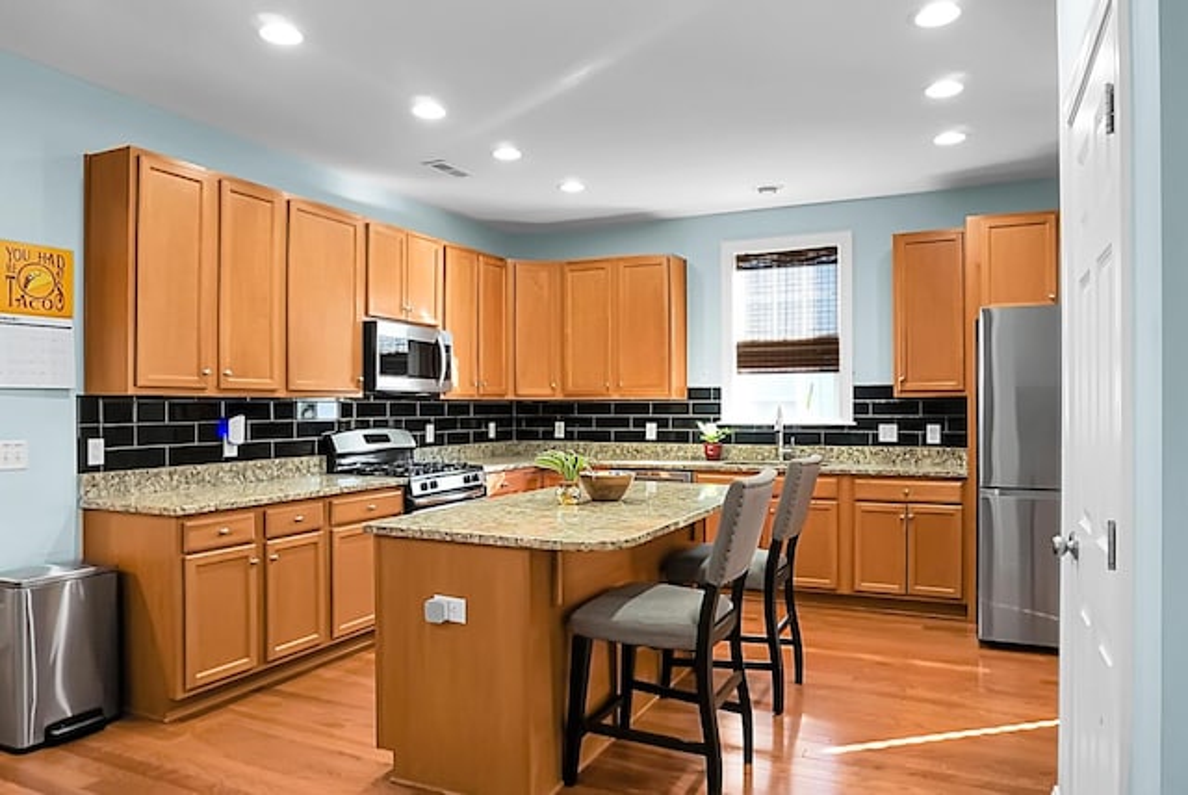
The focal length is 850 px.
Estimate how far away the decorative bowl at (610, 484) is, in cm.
331.1
